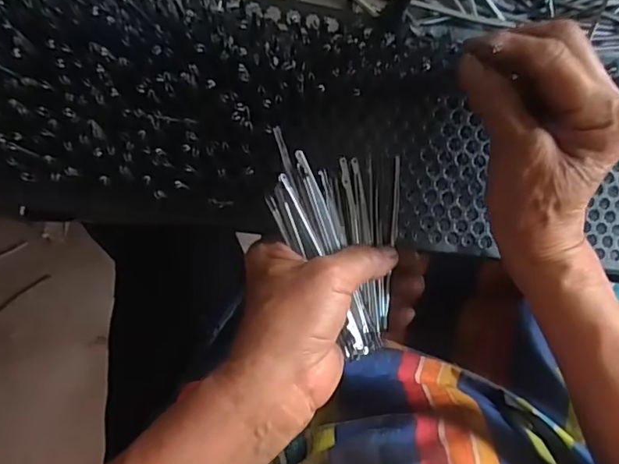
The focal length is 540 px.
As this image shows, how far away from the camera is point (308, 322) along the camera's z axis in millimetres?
268

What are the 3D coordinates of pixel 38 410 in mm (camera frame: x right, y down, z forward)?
(-453, 305, 930)

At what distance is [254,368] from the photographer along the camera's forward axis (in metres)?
0.260

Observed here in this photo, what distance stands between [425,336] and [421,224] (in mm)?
171

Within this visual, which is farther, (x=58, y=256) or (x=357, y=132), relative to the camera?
(x=58, y=256)

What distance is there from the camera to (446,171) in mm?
367

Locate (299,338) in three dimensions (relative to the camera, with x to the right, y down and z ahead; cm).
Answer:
(-0.4, 5.3, 26.5)

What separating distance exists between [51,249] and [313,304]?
79.9 centimetres

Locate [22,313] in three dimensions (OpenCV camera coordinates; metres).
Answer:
(-0.473, 0.140, 0.939)

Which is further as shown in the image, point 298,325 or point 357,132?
point 357,132

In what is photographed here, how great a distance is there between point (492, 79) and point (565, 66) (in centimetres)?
3.4

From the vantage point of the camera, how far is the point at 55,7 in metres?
0.321

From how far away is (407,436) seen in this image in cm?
29.8

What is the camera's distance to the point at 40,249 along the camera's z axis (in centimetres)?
94.4

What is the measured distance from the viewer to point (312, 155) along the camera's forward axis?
361mm

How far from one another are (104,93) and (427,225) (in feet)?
0.688

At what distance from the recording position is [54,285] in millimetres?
944

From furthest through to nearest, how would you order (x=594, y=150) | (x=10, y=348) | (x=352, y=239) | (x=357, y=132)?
1. (x=10, y=348)
2. (x=357, y=132)
3. (x=352, y=239)
4. (x=594, y=150)

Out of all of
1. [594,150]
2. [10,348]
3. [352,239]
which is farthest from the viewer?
[10,348]

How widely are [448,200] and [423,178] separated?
0.076 feet

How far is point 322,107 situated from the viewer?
0.356 m

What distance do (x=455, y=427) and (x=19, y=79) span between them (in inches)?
12.52

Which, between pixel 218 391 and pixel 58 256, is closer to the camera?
pixel 218 391
